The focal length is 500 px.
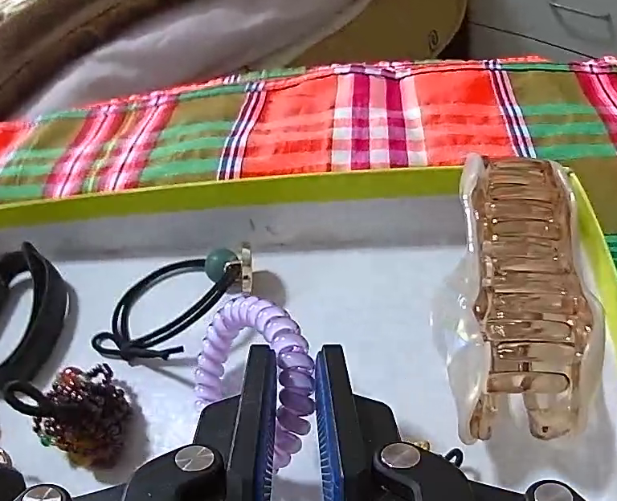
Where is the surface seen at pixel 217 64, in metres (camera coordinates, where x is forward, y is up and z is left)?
(0.474, 0.190, 0.092)

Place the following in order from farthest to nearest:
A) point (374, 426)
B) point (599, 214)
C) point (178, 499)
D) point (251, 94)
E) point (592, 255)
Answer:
point (251, 94) → point (599, 214) → point (592, 255) → point (374, 426) → point (178, 499)

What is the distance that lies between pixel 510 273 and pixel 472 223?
0.71 inches

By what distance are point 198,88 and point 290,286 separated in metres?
0.157

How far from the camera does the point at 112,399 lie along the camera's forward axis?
14.4 cm

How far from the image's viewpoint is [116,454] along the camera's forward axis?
14.1cm

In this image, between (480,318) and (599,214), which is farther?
(599,214)

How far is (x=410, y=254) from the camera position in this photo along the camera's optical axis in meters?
0.179

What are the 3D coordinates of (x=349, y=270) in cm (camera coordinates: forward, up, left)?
(17.9, -0.7, -1.5)

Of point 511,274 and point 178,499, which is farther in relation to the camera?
point 511,274

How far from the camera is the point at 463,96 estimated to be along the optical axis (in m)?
0.229

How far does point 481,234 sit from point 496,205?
0.035 ft

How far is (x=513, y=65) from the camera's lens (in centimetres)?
24.2

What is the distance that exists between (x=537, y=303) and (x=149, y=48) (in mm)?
434

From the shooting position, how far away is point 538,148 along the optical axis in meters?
0.204

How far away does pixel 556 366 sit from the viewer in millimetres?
102

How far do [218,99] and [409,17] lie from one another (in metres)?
0.513

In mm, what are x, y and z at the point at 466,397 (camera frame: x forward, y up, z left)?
(107, -34, -37)

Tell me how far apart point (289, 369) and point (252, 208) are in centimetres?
7.5

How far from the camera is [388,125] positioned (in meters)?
0.222

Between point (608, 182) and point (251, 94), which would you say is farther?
point (251, 94)

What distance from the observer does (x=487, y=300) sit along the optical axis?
111 mm

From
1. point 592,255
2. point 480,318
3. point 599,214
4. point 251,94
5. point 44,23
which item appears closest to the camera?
point 480,318
